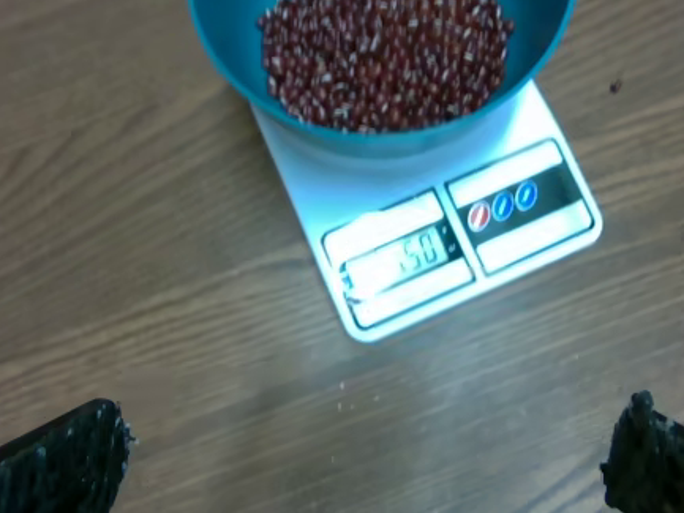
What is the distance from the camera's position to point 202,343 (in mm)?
292

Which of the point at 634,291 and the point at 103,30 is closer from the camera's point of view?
the point at 634,291

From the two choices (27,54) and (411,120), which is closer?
(411,120)

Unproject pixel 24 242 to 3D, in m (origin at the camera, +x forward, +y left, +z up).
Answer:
(0.314, 0.187, 0.008)

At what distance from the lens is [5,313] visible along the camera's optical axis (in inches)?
12.05

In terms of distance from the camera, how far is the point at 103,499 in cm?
9.3

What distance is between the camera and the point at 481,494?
0.862 ft

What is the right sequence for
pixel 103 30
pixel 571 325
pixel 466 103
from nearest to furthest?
pixel 466 103
pixel 571 325
pixel 103 30

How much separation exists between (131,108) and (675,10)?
0.349 m

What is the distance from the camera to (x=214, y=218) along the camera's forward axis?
30.7 cm

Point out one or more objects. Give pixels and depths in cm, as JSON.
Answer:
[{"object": "blue bowl", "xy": [383, 43], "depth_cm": 25.8}, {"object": "white scale", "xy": [462, 239], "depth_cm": 27.3}]

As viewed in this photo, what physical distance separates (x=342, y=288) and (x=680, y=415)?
19.3 centimetres

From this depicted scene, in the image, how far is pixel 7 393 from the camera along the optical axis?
0.296 metres

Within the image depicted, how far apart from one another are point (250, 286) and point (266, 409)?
0.068 m

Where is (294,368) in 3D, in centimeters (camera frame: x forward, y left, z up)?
(28.5, 2.5, -6.1)

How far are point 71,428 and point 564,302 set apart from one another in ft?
0.841

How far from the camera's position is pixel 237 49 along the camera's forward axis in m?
0.252

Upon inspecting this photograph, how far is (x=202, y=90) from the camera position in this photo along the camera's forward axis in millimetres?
325
